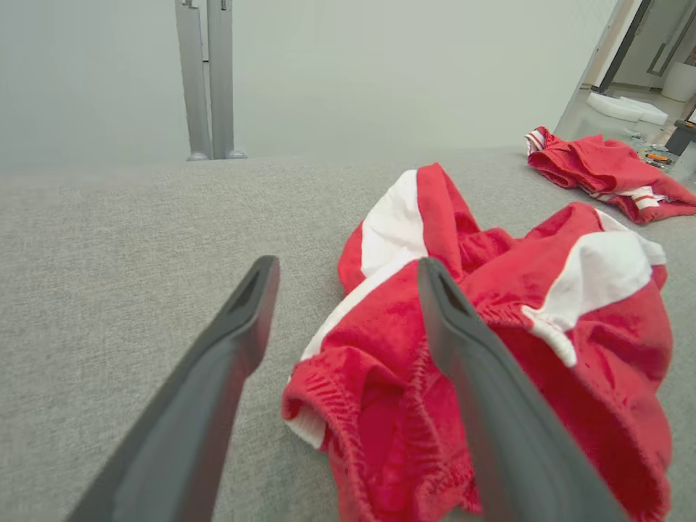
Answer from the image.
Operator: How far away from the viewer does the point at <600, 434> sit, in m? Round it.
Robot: 0.13
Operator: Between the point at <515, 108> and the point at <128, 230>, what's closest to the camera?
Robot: point at <128, 230>
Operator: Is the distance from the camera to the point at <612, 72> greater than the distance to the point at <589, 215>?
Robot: yep
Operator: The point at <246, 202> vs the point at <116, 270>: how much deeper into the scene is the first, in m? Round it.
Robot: 0.08
